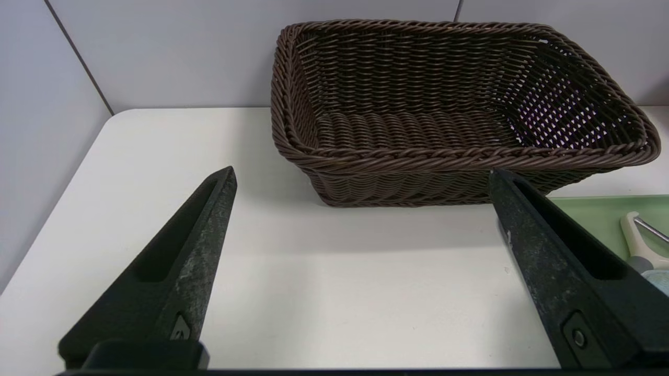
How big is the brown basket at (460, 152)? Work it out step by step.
Actual size: about 29.3 cm
Opposite edges: (271, 113), (642, 110)
Apparent size = sqrt((642 - 271)^2 + (113 - 110)^2) = 371 px
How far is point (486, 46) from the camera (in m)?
0.359
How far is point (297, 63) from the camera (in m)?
0.337
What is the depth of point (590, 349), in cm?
7.1
